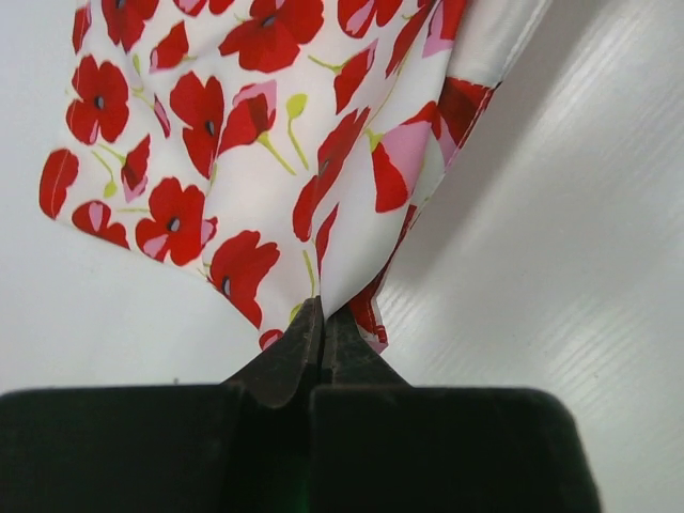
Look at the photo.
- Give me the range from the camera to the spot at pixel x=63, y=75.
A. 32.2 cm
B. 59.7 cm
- A
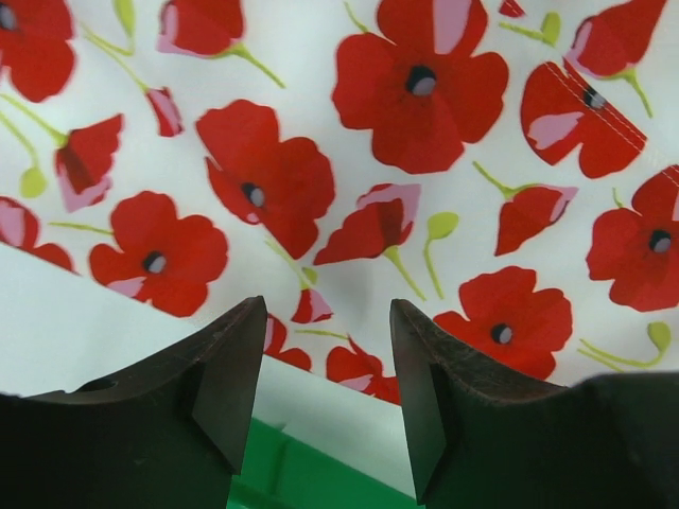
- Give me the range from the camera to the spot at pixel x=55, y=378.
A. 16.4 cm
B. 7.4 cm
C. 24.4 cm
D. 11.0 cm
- C
